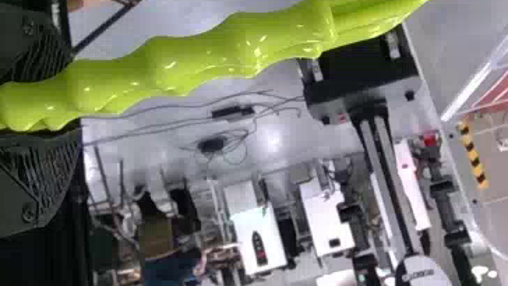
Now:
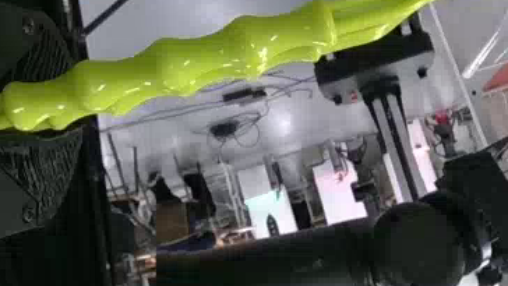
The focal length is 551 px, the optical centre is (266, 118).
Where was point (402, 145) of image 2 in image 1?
[389, 168]
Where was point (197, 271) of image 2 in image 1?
moved
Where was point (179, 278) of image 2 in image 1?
moved
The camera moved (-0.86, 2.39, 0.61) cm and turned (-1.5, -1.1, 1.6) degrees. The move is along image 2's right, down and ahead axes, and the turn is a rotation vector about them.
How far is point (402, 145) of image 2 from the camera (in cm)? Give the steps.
Match in image 1: (389, 168)
Lens distortion: small
Without the rotation = (389, 168) rotated by (1.5, 1.1, -1.6) degrees = (401, 150)
Shift in y = 150 - 145 = 5 px, too small to triangulate
Estimated depth: about 291.2 cm
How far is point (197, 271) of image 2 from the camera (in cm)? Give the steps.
Match in image 1: it moved, so can't triangulate
Estimated depth: about 40.9 cm
